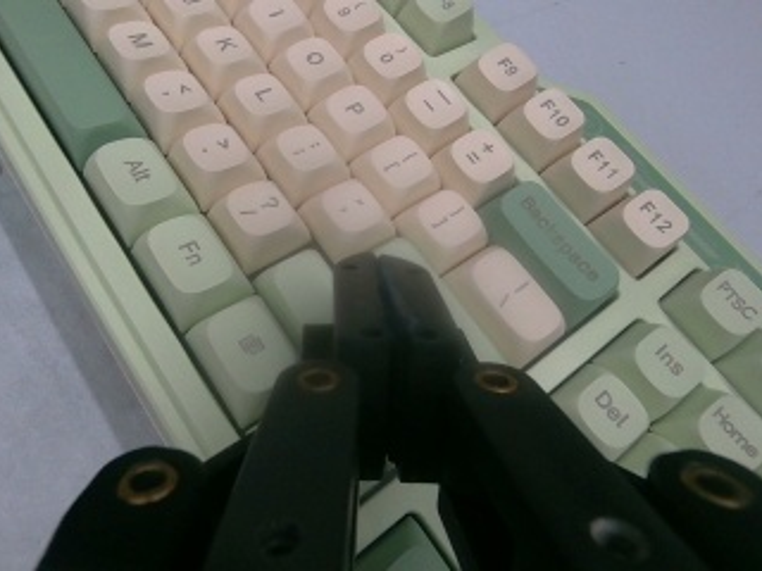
How long do you think the green key near [534, 229] is? I need it in inches. 1.4 inches
the depth at the keyboard? I need it in inches. 4.9 inches
What's the depth to the green key near [534, 229]? I need it in inches. 4.9 inches
